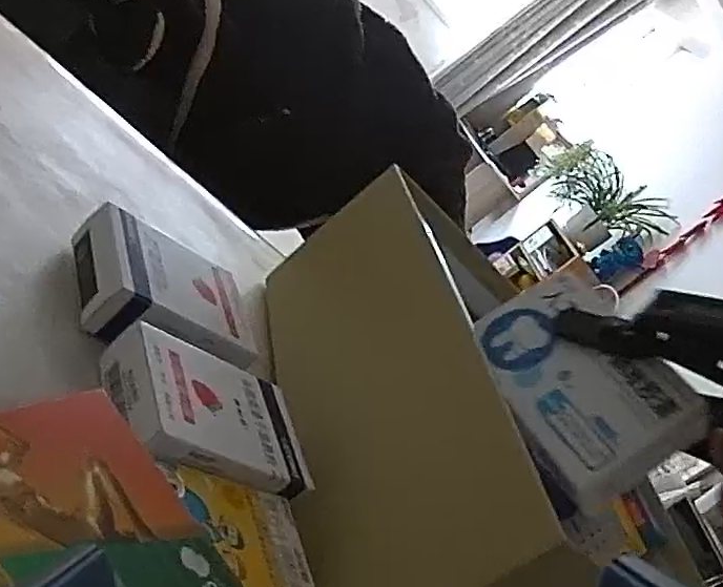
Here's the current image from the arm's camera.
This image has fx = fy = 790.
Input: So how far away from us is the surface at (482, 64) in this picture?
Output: 189.3 inches.
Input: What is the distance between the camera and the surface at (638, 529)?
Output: 17.7 inches.
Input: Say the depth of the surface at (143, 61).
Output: 33.8 inches.
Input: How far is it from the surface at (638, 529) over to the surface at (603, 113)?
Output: 175.9 inches.
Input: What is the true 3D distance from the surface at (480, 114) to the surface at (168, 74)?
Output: 170.1 inches.
